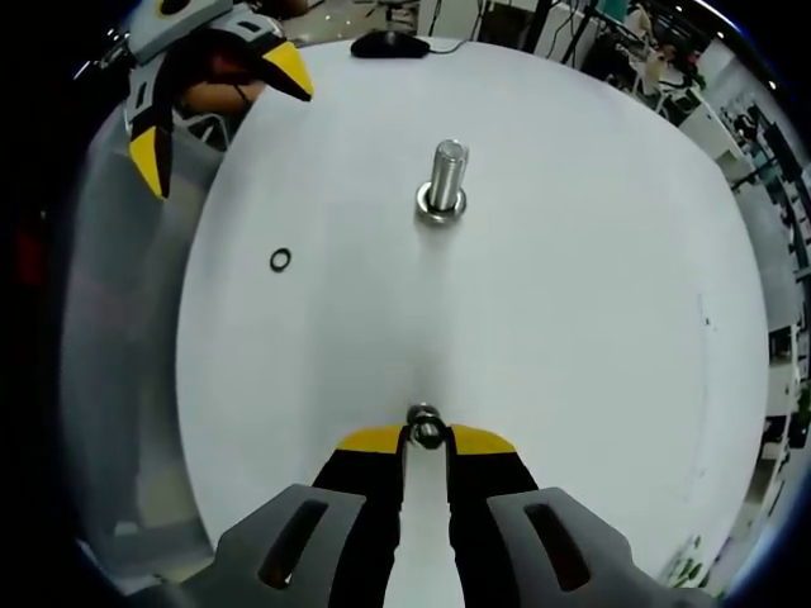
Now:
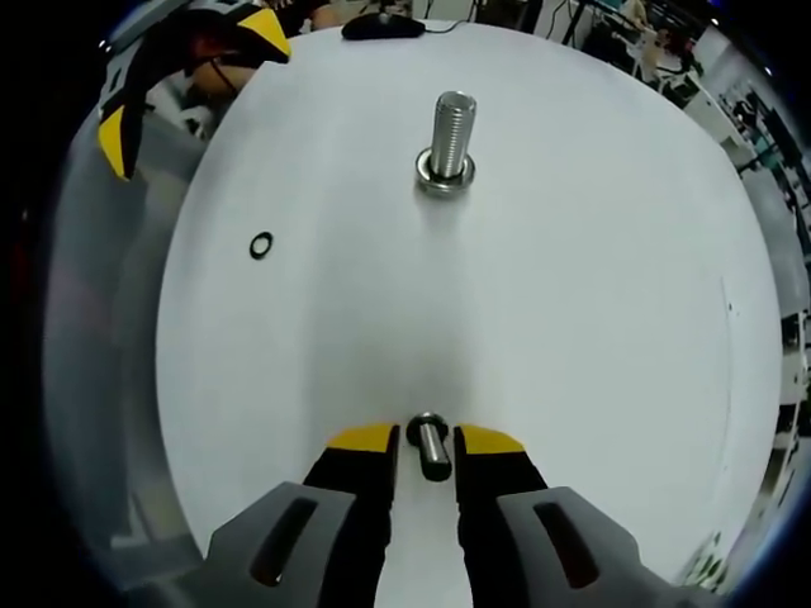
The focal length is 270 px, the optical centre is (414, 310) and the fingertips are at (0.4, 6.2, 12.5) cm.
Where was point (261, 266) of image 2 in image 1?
[279, 278]
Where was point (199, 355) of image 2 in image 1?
[218, 355]
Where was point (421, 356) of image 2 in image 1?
[417, 362]
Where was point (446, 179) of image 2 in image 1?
[441, 211]
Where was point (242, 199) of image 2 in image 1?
[260, 214]
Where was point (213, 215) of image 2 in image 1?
[232, 228]
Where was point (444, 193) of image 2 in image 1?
[439, 223]
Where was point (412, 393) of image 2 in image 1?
[408, 394]
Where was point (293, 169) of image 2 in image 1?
[307, 190]
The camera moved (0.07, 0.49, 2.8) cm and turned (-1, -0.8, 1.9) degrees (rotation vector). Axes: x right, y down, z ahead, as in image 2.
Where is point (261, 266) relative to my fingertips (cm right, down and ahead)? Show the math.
Same point in image 1: (279, 278)
Lens distortion: too large to triangulate
Estimated depth ≈ 14.6 cm
Right of the camera ≈ -9.4 cm
Down from the camera ≈ -2.7 cm
Offset = (right, down, depth) − fingertips = (-9.4, -2.7, 14.6) − (0.4, 6.2, 12.5) = (-9.8, -8.9, 2.1) cm
Would closing now pinch that exact spot? no
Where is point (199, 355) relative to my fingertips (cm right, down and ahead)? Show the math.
Same point in image 1: (218, 355)
Lens distortion: too large to triangulate
Estimated depth ≈ 13.5 cm
Right of the camera ≈ -14.3 cm
Down from the camera ≈ 3.0 cm
Offset = (right, down, depth) − fingertips = (-14.3, 3.0, 13.5) − (0.4, 6.2, 12.5) = (-14.7, -3.2, 1.0) cm
Would closing now pinch that exact spot? no
